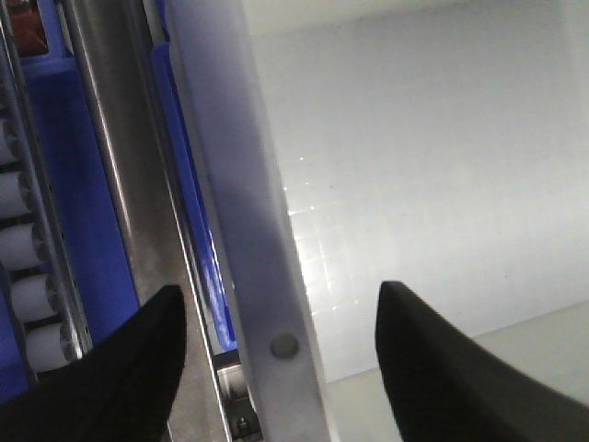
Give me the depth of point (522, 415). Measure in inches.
Around 2.6 inches.
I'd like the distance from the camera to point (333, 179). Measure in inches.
Around 12.9 inches.
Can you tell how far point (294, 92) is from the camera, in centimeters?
Around 31.8 centimeters.
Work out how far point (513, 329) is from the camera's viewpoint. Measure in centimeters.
Around 35.9 centimeters.
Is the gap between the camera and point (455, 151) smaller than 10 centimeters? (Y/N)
N.
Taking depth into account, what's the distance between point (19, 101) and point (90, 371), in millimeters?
Around 308 millimeters.
